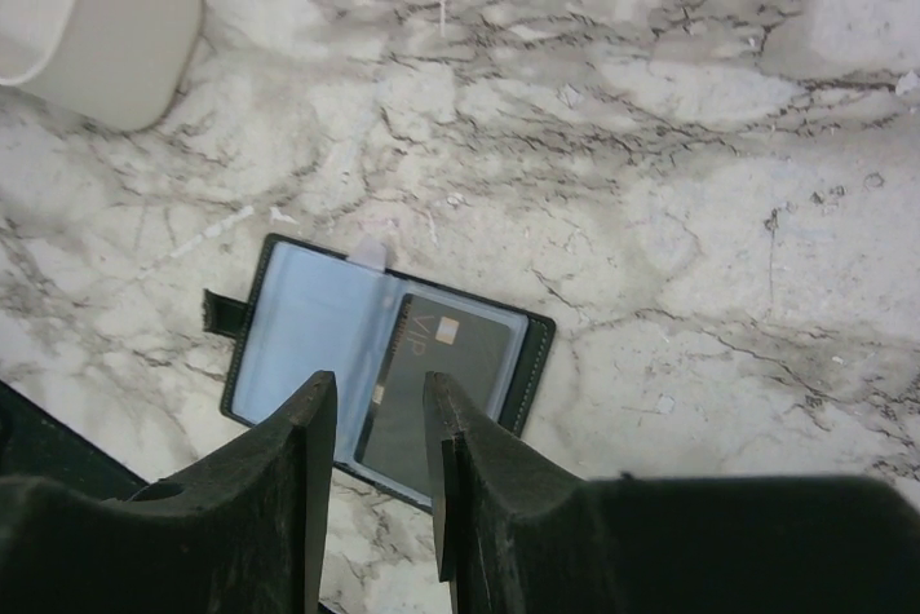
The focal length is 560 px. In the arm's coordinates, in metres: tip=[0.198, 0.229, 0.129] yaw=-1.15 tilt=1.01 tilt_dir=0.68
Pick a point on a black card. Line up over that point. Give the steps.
Black card: at (446, 341)
Going straight down, the gripper lands at: (478, 374)
Error right in the picture ≈ -0.014 m
Error up in the picture ≈ 0.015 m
Picture right, in the arm's axes = (cos(yaw), sin(yaw)) = (cos(-1.15), sin(-1.15)) = (0.408, -0.913)
Picture up, in the arm's axes = (-sin(yaw), cos(yaw)) = (0.913, 0.408)
Move = error right × picture right + error up × picture up = -0.014 × (0.408, -0.913) + 0.015 × (0.913, 0.408) = (0.008, 0.019) m
New position = tip + move = (0.198, 0.229) + (0.008, 0.019) = (0.206, 0.248) m
Distance to move = √(0.008² + 0.019²) = 0.021 m
Lined up before moving (within 0.02 m)? 0.021 ≥ 0.02, so no
